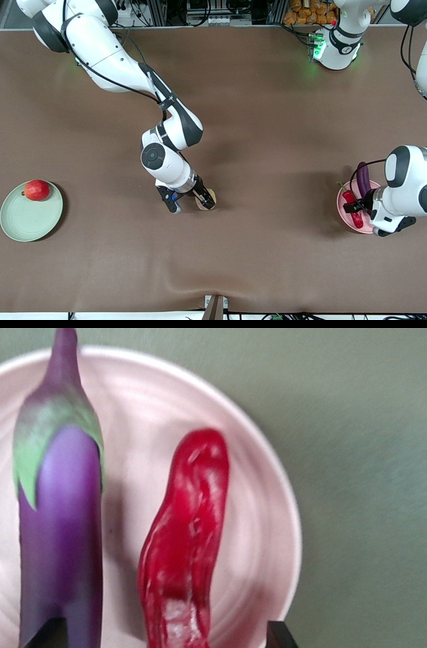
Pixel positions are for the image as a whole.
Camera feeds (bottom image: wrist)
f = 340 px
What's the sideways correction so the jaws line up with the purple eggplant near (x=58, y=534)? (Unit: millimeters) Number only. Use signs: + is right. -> -42
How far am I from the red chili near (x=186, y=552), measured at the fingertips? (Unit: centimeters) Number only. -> 4.4
